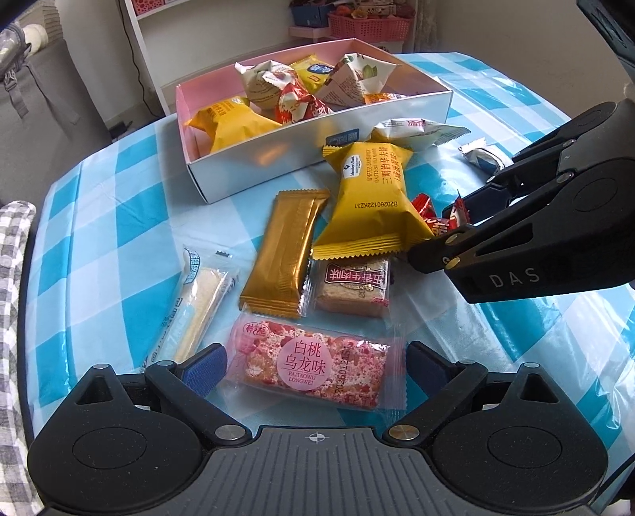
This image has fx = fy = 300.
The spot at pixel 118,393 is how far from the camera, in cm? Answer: 6.7
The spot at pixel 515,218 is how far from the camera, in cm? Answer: 9.5
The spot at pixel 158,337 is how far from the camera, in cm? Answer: 15.7
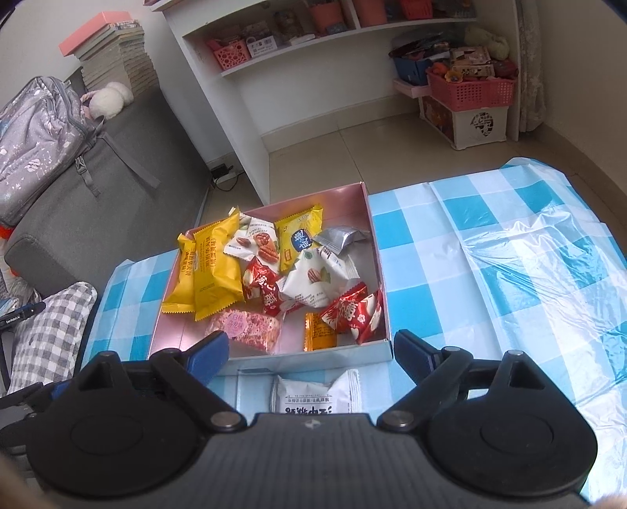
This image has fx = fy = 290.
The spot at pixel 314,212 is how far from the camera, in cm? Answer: 35.4
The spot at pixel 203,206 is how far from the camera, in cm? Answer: 104.3
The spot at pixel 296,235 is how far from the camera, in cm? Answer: 33.6
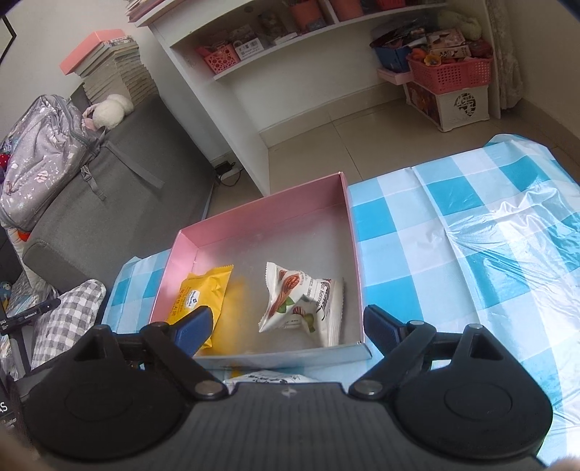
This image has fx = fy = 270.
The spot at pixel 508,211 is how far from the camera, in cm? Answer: 21.9
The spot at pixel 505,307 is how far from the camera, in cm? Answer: 17.3
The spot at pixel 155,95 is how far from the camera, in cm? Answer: 86.3
